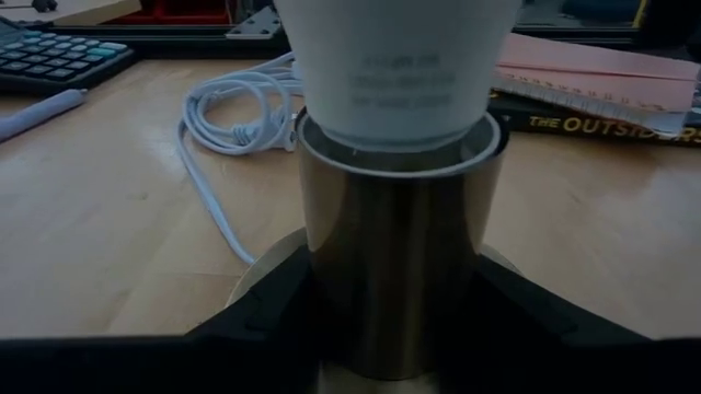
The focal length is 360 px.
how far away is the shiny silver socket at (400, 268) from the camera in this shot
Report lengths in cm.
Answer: Approximately 6.8 cm.
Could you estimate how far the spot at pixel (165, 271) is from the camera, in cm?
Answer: 14.5 cm.
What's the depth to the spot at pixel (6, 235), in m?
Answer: Close to 0.158 m.
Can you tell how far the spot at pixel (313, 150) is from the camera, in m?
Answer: Roughly 0.062 m.
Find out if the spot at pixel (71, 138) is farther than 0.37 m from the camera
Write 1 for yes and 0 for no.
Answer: 0
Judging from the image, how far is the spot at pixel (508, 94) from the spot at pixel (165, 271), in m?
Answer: It's about 0.231 m.
